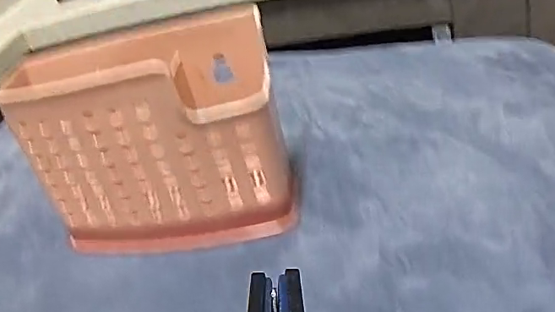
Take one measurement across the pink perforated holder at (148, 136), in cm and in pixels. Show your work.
Actual span ≈ 16.2 cm
Edges: (121, 33), (165, 250)
Span in the image = √((165 - 121)² + (250 - 33)²) = 221 px
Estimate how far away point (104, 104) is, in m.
0.312
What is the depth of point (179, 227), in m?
0.373
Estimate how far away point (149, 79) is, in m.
0.301
